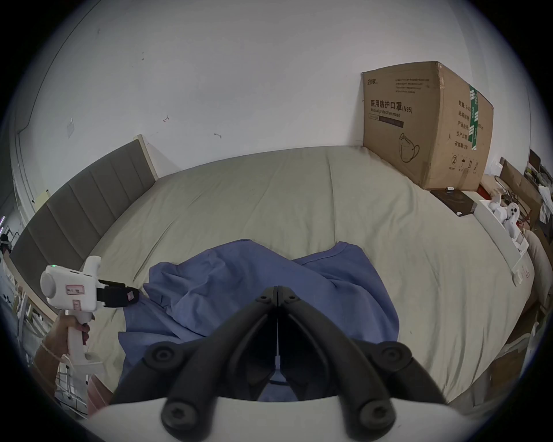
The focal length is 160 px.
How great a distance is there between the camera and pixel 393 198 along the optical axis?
421mm

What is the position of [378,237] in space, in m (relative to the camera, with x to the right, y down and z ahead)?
(0.225, 0.037, 0.316)

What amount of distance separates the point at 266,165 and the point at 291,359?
764 millimetres

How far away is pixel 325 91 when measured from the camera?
0.728m

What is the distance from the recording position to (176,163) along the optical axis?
986 mm

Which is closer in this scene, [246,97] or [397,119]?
[397,119]

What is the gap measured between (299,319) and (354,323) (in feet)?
0.602

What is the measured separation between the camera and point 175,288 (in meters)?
0.281

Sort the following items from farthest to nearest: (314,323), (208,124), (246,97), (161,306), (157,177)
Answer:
(157,177), (208,124), (246,97), (161,306), (314,323)

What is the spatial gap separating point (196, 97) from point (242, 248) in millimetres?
979

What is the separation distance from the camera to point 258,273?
28.6cm

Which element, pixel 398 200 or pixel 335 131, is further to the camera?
pixel 335 131

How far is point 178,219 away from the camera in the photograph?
49.0cm

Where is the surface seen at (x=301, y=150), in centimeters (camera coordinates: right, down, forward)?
(14.6, -41.0, 88.1)

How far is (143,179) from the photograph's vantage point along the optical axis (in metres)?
0.859

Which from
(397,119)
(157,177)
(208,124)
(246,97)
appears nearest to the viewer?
(397,119)

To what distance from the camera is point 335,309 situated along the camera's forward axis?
0.213 meters

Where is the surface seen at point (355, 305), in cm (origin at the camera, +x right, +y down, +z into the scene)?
(11.9, 12.7, 20.7)

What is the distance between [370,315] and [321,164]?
2.055 ft

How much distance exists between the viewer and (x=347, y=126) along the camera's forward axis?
0.855 metres

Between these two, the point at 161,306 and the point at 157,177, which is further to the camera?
the point at 157,177

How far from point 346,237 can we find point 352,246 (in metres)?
0.034

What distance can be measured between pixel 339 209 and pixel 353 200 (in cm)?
6.8
